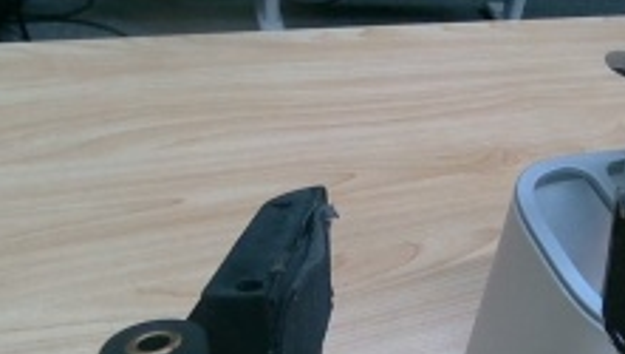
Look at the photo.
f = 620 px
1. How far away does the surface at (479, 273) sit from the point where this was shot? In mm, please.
Around 314 mm
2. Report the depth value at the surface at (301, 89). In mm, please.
Around 433 mm
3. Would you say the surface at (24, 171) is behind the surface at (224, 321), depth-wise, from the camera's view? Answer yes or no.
Yes
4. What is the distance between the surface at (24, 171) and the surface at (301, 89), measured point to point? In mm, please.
Around 174 mm
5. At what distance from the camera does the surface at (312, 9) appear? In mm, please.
Around 1881 mm
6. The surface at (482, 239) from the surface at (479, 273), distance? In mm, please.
Around 25 mm
